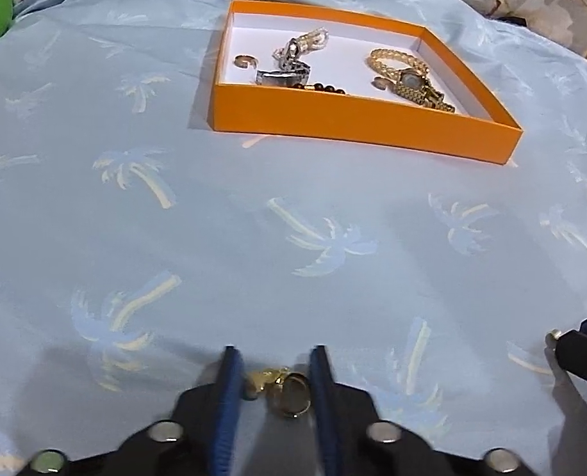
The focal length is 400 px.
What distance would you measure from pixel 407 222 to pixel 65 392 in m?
0.168

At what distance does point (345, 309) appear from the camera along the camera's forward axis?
15.0cm

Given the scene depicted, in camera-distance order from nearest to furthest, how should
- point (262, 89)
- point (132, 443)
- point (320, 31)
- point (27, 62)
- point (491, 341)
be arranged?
point (132, 443) < point (491, 341) < point (262, 89) < point (27, 62) < point (320, 31)

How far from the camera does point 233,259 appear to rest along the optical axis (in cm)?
15.9

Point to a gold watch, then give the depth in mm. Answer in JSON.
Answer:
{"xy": [412, 81], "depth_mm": 297}

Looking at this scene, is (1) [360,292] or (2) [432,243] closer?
(1) [360,292]

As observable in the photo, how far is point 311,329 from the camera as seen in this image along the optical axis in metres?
0.142

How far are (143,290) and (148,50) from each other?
240mm

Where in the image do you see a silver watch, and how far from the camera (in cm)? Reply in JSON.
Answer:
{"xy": [287, 65], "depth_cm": 28.6}

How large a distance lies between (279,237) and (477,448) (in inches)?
4.66

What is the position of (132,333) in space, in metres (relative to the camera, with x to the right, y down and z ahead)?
(-0.057, 0.033, 0.128)

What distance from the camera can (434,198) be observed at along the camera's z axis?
21.0 cm

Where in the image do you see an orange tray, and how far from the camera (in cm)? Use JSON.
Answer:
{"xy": [357, 131], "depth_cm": 22.9}

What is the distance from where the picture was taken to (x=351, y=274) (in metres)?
0.163

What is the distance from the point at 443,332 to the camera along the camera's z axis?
0.492ft

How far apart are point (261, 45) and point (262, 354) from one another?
0.288 metres

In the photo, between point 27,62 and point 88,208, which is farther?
point 27,62

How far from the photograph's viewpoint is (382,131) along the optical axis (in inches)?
9.05

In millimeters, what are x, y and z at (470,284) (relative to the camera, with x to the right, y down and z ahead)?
(83, 21, 171)

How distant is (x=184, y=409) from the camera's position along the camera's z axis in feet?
0.288
